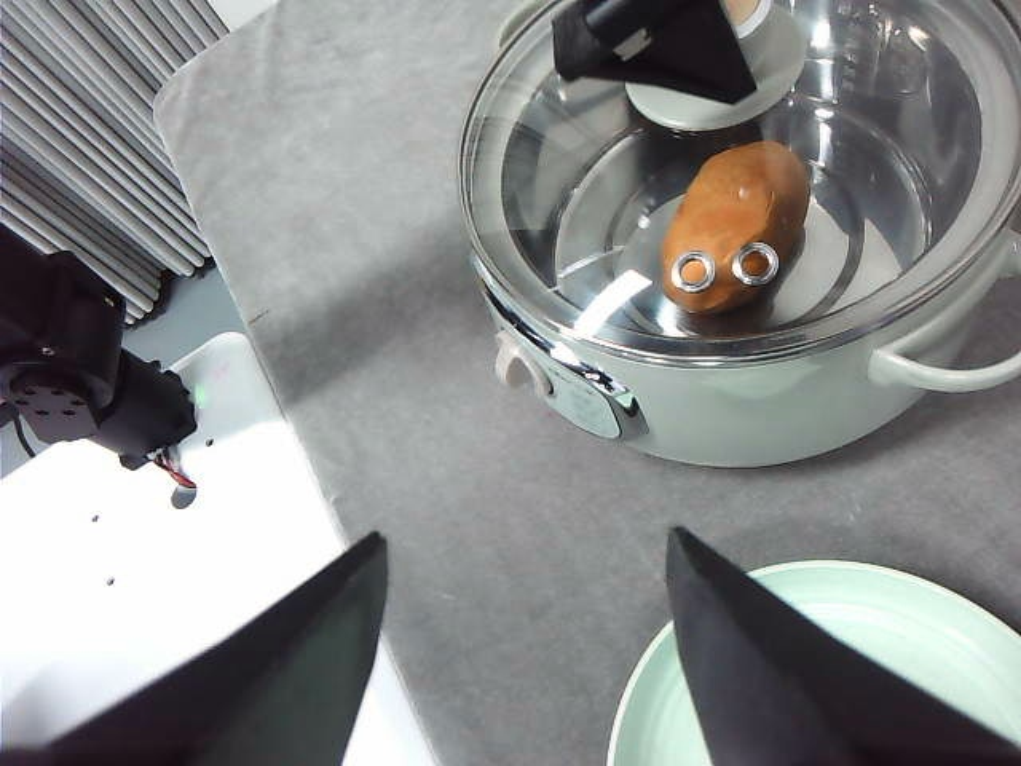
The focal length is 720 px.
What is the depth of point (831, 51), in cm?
36.9
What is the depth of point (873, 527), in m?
0.356
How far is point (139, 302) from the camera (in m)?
1.611
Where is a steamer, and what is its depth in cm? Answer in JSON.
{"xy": [750, 305], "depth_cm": 36.8}
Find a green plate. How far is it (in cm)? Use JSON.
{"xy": [906, 627], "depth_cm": 32.6}
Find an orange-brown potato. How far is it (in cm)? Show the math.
Location: (737, 224)
Edge pixels: (685, 312), (789, 147)
Size in the image = √((789 - 685)² + (312 - 147)²) = 195 px
Real size ≈ 9.2 cm
Depth = focal length × real size / size in the image = 720 × 9.2 / 195 = 34.0 cm
